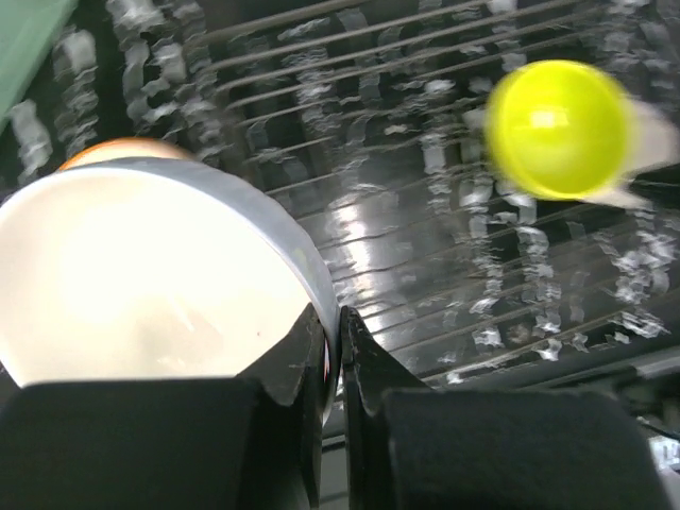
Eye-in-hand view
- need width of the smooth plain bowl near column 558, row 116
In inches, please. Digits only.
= 4.4
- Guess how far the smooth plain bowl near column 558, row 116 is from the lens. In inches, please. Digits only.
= 13.6
